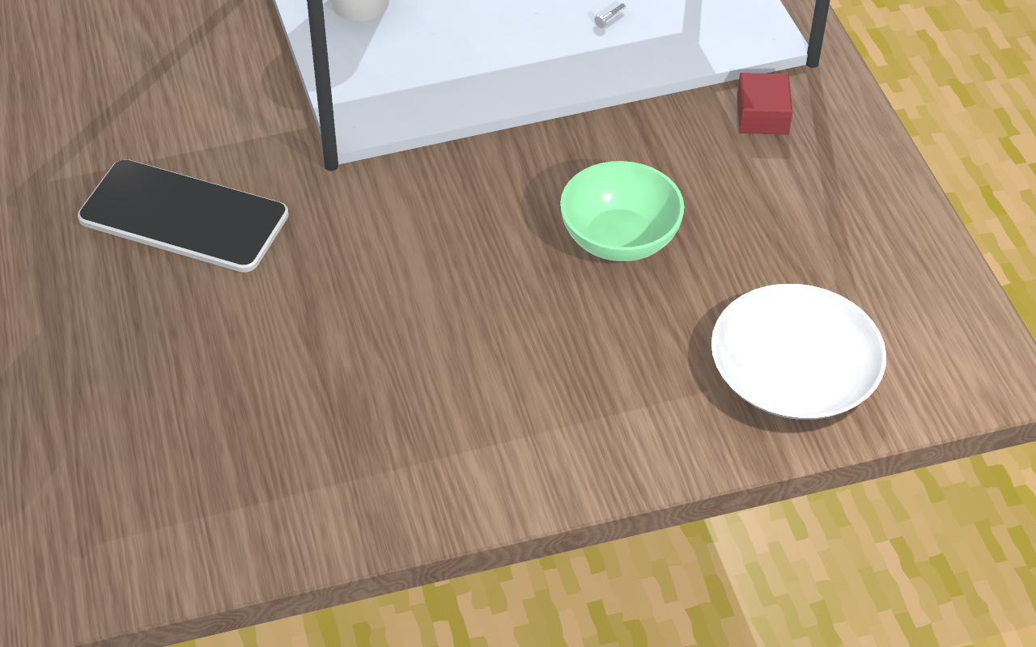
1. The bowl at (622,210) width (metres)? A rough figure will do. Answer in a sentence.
That'd be about 0.1 m.
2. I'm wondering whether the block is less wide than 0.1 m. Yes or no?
Yes
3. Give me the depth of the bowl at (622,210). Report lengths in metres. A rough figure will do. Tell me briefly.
Maybe 1.5 m.
